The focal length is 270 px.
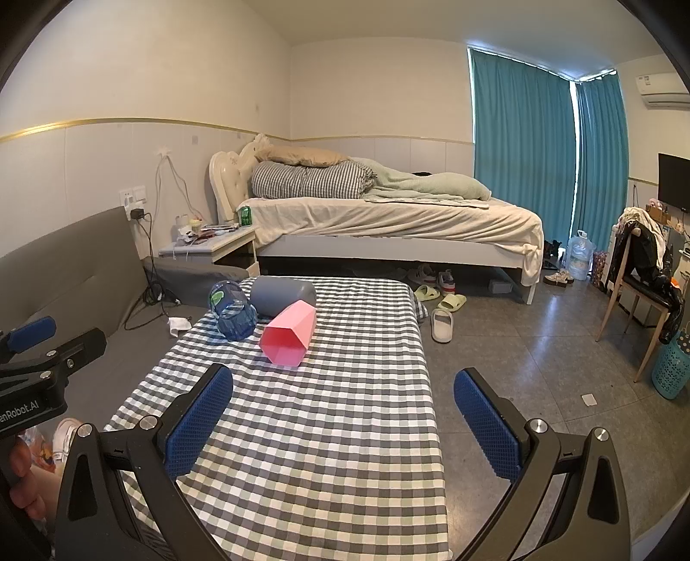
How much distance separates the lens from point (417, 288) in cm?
174.7

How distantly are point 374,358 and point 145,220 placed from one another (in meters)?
1.281

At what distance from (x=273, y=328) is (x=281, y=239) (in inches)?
53.12

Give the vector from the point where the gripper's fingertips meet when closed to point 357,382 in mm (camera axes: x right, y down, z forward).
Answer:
(17, 81, 193)

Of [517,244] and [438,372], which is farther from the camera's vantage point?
[517,244]

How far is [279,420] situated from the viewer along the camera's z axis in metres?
0.265

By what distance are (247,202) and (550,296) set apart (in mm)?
2318

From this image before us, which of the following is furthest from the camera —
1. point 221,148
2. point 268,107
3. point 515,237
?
point 268,107

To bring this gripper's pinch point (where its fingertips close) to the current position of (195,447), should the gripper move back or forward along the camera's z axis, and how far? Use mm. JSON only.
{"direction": "back", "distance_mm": 60}

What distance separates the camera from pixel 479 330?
50.35 inches

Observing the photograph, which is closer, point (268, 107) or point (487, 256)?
point (487, 256)

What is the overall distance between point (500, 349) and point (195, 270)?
1.405m

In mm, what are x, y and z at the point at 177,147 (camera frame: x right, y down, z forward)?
(-960, -815, 1154)

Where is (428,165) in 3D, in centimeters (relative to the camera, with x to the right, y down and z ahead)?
(94.0, -136.5, 261.0)

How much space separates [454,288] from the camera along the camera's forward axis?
1.710 metres

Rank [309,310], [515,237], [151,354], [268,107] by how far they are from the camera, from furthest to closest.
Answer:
[268,107]
[515,237]
[151,354]
[309,310]

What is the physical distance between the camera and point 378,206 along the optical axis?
146.9cm

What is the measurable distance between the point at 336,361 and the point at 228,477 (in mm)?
212

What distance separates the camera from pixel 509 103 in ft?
6.870

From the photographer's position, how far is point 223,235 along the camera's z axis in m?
1.291

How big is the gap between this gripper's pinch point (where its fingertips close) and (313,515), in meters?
0.159

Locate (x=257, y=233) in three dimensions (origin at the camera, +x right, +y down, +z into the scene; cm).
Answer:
(-53.5, -34.7, 157.8)

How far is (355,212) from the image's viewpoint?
150.5 centimetres

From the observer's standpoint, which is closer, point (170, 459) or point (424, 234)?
point (170, 459)

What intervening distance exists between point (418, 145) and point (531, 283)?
1957mm

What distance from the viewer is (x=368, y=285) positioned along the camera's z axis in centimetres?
59.5

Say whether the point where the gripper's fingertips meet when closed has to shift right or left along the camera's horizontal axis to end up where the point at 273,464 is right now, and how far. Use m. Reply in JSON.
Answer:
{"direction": "left", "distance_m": 0.069}
